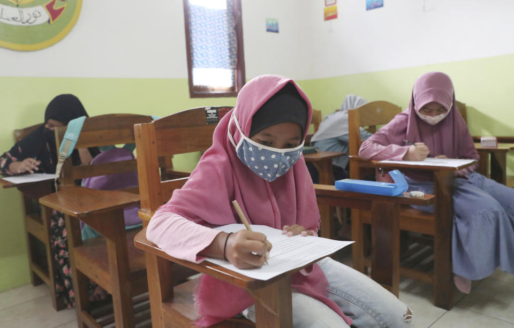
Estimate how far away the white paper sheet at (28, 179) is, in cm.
204.9
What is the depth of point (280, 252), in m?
0.770
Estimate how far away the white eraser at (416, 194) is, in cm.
127.1
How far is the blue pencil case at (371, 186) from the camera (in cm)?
129.7
